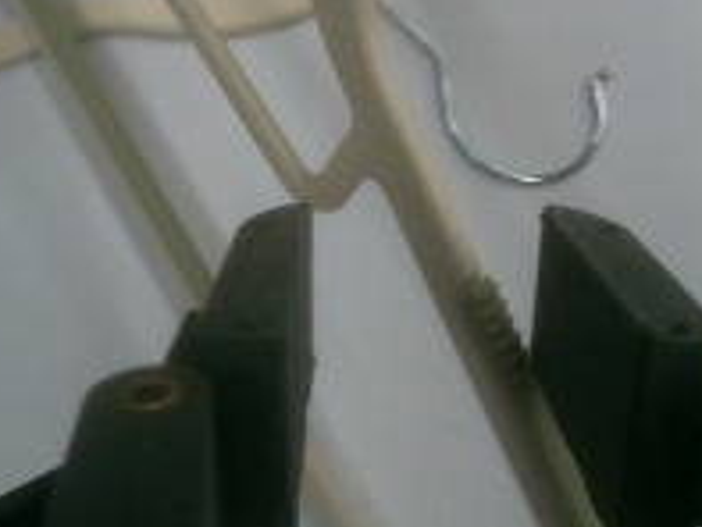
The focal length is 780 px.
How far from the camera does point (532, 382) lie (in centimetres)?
10.7

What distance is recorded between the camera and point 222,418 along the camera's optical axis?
7.5 centimetres

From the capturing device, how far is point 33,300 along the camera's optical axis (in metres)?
0.182

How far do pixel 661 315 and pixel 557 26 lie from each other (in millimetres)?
167

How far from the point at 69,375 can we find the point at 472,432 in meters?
0.095

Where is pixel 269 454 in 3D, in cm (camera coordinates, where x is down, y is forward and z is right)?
(1.8, 7.6, -0.8)

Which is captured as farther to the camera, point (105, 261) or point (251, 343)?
point (105, 261)

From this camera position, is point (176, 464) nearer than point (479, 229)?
Yes

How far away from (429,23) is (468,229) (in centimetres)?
6.2

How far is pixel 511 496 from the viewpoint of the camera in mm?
186

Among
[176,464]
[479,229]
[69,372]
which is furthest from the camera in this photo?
[479,229]

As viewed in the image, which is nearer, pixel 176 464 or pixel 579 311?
pixel 176 464

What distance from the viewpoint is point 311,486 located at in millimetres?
180

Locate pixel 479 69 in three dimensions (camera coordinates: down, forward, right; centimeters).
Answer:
(-5.5, 21.5, 3.6)

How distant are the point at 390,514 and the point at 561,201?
3.63 inches

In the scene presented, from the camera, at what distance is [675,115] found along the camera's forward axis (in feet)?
0.721

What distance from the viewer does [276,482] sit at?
77 mm

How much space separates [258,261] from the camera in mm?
91

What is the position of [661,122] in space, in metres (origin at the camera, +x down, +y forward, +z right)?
(-0.040, 0.219, 0.089)

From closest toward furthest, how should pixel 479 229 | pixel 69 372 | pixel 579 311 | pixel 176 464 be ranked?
1. pixel 176 464
2. pixel 579 311
3. pixel 69 372
4. pixel 479 229

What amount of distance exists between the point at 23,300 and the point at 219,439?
0.127 meters

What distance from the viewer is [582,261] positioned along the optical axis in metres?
0.088
